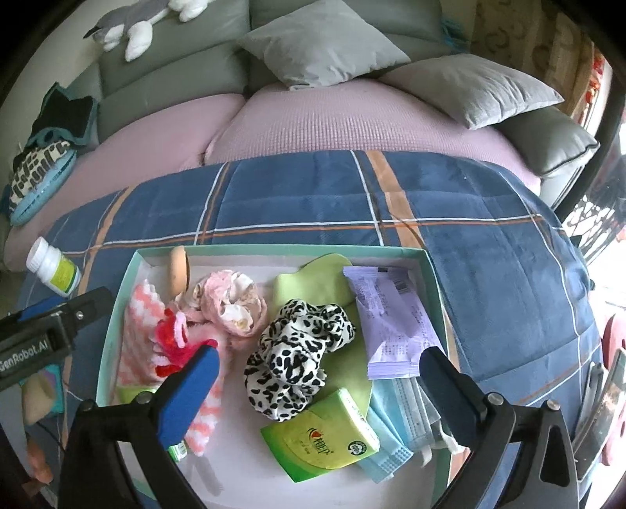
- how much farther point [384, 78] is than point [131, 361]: 36.6 centimetres.
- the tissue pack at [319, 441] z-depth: 11.9 centimetres.
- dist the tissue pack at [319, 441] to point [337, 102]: 56.5 centimetres.
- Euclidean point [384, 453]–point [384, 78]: 83.2 centimetres.
